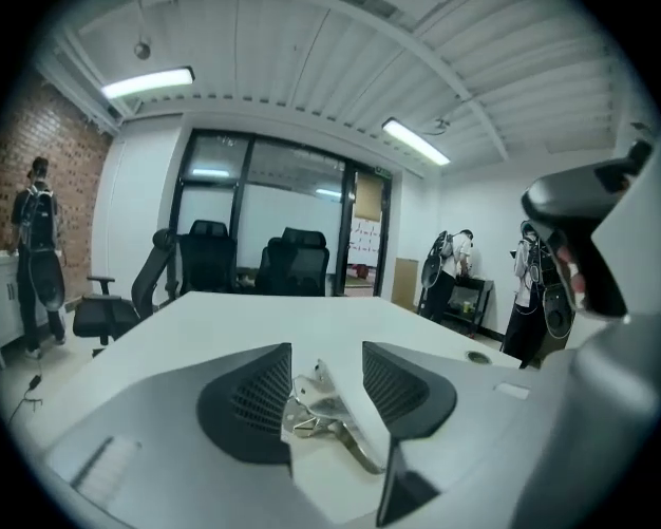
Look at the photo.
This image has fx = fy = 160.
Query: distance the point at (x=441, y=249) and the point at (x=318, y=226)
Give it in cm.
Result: roughly 176 centimeters
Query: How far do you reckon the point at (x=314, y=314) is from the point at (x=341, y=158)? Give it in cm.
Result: roughly 273 centimeters
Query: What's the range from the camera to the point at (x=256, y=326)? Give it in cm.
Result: roughly 35 centimeters
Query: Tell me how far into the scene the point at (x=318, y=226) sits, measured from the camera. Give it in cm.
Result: roughly 238 centimeters
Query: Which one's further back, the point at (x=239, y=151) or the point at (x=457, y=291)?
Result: the point at (x=457, y=291)
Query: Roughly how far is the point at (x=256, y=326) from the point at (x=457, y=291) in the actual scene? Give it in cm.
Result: roughly 277 centimeters
